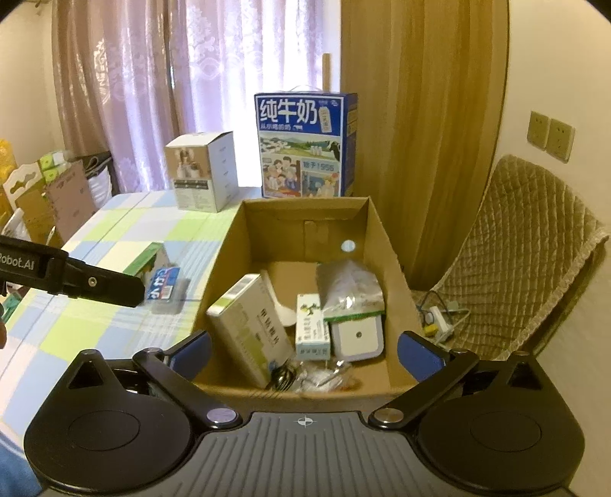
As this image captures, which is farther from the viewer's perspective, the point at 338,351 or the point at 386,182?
the point at 386,182

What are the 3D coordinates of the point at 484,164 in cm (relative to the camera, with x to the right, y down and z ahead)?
(57.7, -31.8, 74.1)

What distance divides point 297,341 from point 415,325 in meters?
0.134

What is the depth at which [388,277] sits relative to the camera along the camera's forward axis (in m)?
0.355

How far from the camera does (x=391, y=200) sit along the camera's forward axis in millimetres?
841

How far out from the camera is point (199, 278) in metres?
0.508

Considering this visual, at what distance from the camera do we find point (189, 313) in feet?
1.451

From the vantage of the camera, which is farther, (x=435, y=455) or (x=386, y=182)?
(x=386, y=182)

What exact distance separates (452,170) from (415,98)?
0.840 ft

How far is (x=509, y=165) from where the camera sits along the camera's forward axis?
0.588m

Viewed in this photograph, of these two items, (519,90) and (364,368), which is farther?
(519,90)

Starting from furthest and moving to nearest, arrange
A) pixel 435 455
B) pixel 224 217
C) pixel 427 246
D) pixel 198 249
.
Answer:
pixel 427 246 > pixel 224 217 > pixel 198 249 > pixel 435 455

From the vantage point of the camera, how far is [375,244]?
421mm

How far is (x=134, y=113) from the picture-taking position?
4.361ft

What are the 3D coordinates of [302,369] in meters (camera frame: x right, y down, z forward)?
(-0.002, 0.124, 0.324)

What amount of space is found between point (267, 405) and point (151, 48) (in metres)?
1.789

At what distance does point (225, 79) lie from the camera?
1302mm

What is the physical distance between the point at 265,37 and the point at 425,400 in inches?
64.92

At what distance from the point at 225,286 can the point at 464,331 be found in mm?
738

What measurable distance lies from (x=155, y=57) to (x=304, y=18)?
84.2cm

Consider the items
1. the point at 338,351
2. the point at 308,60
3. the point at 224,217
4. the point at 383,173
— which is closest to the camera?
the point at 338,351

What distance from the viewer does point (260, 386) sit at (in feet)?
1.044

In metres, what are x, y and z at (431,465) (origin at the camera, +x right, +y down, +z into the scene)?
(0.024, 0.038, 0.041)
